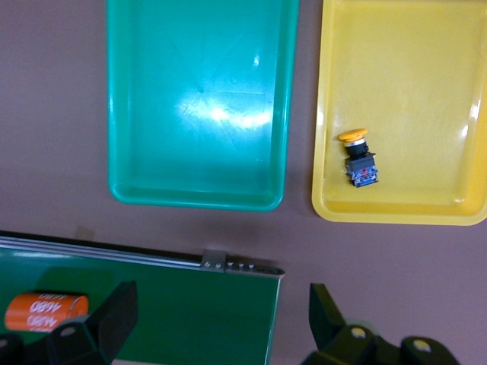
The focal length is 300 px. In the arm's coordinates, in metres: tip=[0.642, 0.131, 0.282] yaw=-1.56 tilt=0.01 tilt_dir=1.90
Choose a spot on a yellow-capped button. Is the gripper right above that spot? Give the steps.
Yellow-capped button: pixel (354, 134)
Going straight down, the gripper lands at: (238, 202)
Gap right in the picture ~ 0.159 m
Gap up in the picture ~ 0.096 m
Picture right, in the arm's axes = (cos(yaw), sin(yaw)) = (cos(-1.56), sin(-1.56)) = (0.011, -1.000)
Picture up, in the arm's axes = (-sin(yaw), cos(yaw)) = (1.000, 0.011)
Move = gap right * picture right + gap up * picture up = 0.159 * (0.011, -1.000) + 0.096 * (1.000, 0.011) = (0.098, -0.158) m
Goal = tip + move = (0.642, 0.131) + (0.098, -0.158) = (0.740, -0.027) m
Distance to move = sqrt(0.098**2 + (-0.158)**2) = 0.186 m
Lined up (within 0.02 m)? 0.186 >= 0.02, so no
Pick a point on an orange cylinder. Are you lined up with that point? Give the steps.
Orange cylinder: pixel (38, 312)
Going straight down, the gripper lands at: (238, 202)
Gap right in the picture ~ -0.257 m
Gap up in the picture ~ -0.128 m
Picture right, in the arm's axes = (cos(yaw), sin(yaw)) = (cos(-1.56), sin(-1.56)) = (0.011, -1.000)
Picture up, in the arm's axes = (-sin(yaw), cos(yaw)) = (1.000, 0.011)
Move = gap right * picture right + gap up * picture up = -0.257 * (0.011, -1.000) + (-0.128) * (1.000, 0.011) = (-0.131, 0.256) m
Goal = tip + move = (0.642, 0.131) + (-0.131, 0.256) = (0.511, 0.387) m
Distance to move = sqrt((-0.131)**2 + 0.256**2) = 0.288 m
Lined up (within 0.02 m)? 0.288 >= 0.02, so no
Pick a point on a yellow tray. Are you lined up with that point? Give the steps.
Yellow tray: pixel (403, 75)
Going straight down, the gripper lands at: (238, 202)
Gap right in the picture ~ 0.238 m
Gap up in the picture ~ 0.181 m
Picture right, in the arm's axes = (cos(yaw), sin(yaw)) = (cos(-1.56), sin(-1.56)) = (0.011, -1.000)
Picture up, in the arm's axes = (-sin(yaw), cos(yaw)) = (1.000, 0.011)
Move = gap right * picture right + gap up * picture up = 0.238 * (0.011, -1.000) + 0.181 * (1.000, 0.011) = (0.184, -0.236) m
Goal = tip + move = (0.642, 0.131) + (0.184, -0.236) = (0.826, -0.105) m
Distance to move = sqrt(0.184**2 + (-0.236)**2) = 0.299 m
Lined up (within 0.02 m)? 0.299 >= 0.02, so no
